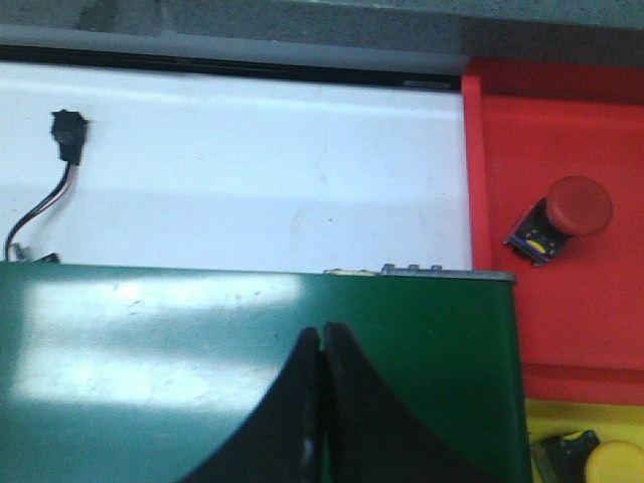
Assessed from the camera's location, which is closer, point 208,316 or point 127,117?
point 208,316

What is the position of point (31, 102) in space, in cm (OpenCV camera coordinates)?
(-22.3, -9.8, 37.8)

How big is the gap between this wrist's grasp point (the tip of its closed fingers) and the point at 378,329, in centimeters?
15.2

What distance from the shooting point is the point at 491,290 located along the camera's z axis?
10.76 inches

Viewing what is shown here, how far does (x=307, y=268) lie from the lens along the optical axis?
34.7cm

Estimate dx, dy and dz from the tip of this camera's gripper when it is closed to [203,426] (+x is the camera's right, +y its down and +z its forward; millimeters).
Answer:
(-62, 66, 131)

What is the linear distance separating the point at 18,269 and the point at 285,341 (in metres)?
0.149

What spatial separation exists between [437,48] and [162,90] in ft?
0.687

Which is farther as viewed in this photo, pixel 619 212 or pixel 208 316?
pixel 619 212

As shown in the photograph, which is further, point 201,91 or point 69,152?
point 201,91

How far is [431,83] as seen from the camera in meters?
0.390

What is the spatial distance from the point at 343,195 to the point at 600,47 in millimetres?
194

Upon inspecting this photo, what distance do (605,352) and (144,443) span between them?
29.0 cm

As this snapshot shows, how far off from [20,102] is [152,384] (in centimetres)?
25.8

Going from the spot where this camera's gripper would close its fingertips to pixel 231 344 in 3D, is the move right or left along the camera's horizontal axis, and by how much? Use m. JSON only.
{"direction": "left", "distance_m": 0.050}

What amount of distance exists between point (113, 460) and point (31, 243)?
0.174 meters

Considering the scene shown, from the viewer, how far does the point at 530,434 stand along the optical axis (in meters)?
0.310

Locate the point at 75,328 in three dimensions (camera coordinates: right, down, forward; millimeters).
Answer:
(-131, 51, 261)

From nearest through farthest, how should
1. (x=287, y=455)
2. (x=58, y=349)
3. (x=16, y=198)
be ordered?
(x=287, y=455) < (x=58, y=349) < (x=16, y=198)

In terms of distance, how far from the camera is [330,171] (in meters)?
0.370

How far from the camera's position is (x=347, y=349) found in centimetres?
9.9

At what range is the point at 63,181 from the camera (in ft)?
1.145

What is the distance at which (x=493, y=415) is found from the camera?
10.02 inches

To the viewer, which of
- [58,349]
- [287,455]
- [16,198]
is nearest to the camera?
[287,455]

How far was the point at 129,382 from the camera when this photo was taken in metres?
0.254

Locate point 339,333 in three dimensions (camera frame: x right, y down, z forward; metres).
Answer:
(0.003, 0.022, 0.108)

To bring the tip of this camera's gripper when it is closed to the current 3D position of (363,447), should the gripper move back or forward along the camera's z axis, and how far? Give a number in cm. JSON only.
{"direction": "back", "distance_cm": 5.0}
